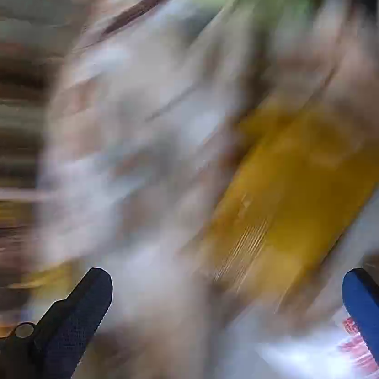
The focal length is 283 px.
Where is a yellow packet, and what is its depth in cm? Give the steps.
Pixel: (292, 195)
Endpoints: (236, 171), (338, 239)
Size in pixels = √((338 - 236)² + (239 - 171)²) = 123 px
True size ≈ 5.5 cm
Distance = focal length · true size / size in pixels = 283 · 5.5 / 123 = 12.7 cm
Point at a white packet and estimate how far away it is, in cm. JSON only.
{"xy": [310, 369], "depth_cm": 12.2}
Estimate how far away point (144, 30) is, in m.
0.234
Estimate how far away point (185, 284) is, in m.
0.186
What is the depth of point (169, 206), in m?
0.200
